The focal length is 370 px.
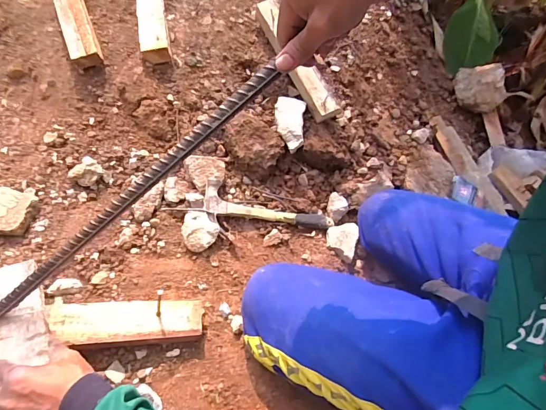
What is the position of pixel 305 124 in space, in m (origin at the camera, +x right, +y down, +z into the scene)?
(0.071, -0.178, 0.832)

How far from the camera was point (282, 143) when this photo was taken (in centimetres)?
79.6

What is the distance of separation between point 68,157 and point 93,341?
0.371m

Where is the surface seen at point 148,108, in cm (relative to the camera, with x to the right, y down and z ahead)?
(-25.8, -20.0, 75.8)

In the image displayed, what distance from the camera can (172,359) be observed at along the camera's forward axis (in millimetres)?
558

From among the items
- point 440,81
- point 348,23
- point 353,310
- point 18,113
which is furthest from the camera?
point 440,81

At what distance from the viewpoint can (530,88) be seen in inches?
44.61

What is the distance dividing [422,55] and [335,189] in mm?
507

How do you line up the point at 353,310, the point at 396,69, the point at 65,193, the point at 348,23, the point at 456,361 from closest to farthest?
1. the point at 348,23
2. the point at 456,361
3. the point at 353,310
4. the point at 65,193
5. the point at 396,69

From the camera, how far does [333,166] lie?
85.8 centimetres

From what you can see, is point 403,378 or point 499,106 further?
point 499,106

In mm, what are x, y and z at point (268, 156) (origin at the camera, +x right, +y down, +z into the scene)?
(-10, -103, 783)

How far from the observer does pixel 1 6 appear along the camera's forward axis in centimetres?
81.5

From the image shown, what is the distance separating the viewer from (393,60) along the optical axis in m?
0.981

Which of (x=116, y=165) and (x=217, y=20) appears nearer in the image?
(x=116, y=165)

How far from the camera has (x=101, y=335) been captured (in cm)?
52.3

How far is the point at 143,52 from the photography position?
771 mm

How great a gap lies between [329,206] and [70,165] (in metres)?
0.540

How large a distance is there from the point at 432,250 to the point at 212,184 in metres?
0.406

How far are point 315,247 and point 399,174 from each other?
11.53 inches

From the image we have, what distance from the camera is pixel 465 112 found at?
3.625 feet

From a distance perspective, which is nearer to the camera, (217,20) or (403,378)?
(403,378)

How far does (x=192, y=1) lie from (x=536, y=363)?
3.167 feet
